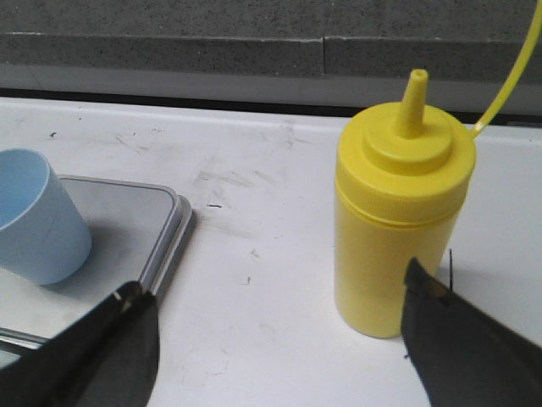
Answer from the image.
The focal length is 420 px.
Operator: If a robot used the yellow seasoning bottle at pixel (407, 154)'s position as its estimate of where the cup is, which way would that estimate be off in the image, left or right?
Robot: right
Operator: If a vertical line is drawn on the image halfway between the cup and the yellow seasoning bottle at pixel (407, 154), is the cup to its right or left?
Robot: left
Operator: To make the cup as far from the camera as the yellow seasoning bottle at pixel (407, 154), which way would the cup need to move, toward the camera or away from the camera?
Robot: toward the camera
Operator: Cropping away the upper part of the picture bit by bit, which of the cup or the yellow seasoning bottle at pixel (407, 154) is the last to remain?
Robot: the cup
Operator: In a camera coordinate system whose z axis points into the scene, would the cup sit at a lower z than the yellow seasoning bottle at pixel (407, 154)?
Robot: no
